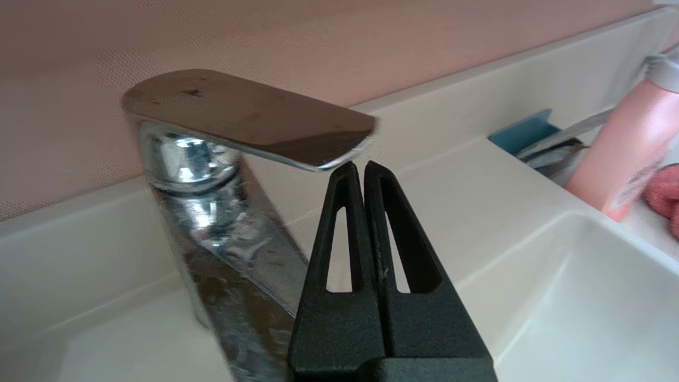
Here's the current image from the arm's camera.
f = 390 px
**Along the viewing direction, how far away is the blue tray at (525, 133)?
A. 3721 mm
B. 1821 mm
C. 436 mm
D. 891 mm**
C

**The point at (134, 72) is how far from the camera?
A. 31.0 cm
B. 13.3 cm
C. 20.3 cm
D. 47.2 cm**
C

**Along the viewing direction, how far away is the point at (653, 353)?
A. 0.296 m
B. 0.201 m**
A

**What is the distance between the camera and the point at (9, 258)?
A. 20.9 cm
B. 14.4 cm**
A

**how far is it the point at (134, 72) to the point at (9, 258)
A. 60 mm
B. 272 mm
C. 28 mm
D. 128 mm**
D

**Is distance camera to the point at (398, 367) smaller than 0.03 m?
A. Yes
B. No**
B

